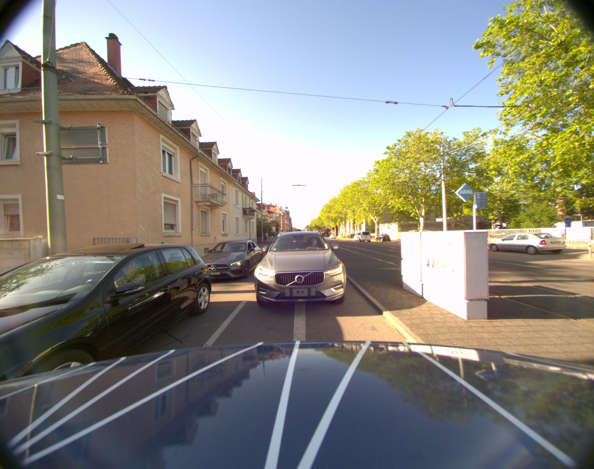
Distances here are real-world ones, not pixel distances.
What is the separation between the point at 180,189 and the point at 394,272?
12.7 metres

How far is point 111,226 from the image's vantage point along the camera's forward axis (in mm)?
9254

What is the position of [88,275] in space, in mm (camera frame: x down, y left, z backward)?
(485, 2619, -2604)

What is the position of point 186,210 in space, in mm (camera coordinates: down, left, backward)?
(-1678, 7166, -13400)

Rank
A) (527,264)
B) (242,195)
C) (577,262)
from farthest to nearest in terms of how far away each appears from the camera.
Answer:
(242,195) → (577,262) → (527,264)

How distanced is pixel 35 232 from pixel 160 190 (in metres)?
5.24

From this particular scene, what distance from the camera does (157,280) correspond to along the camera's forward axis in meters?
3.07

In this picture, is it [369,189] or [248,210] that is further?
[369,189]

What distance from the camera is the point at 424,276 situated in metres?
4.19

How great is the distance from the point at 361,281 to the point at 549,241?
50.0 feet

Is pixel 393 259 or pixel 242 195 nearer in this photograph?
pixel 393 259

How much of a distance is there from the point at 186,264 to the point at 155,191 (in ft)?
28.6

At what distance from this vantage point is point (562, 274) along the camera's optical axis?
6890mm

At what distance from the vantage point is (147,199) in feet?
32.8

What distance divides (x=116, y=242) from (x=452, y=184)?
32014 millimetres

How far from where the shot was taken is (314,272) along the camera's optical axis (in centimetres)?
394

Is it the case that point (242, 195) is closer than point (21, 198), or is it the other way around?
point (21, 198)

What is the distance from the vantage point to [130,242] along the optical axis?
9.00 metres

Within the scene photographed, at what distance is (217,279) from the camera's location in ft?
22.7

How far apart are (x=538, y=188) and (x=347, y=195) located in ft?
111

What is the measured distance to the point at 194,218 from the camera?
14.4m

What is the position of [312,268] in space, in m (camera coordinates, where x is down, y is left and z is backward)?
(0.62, -0.27, -4.15)

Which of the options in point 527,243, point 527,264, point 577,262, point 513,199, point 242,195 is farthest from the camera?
point 513,199
